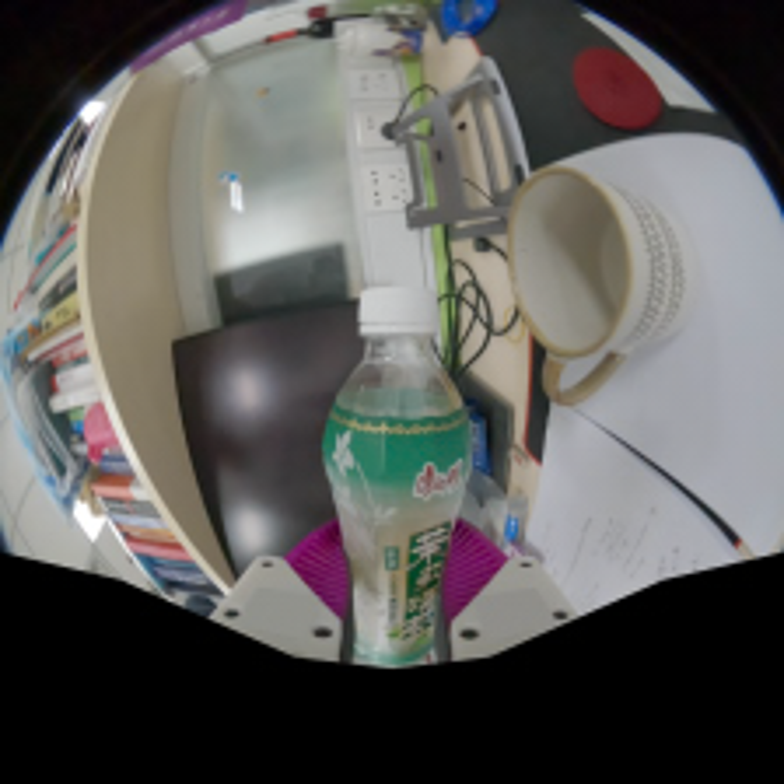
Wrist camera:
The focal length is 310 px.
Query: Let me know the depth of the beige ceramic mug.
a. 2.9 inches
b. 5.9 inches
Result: b
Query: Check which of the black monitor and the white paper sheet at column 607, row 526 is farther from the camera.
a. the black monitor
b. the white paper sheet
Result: a
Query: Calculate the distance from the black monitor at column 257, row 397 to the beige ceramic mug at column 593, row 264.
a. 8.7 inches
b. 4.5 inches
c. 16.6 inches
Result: c
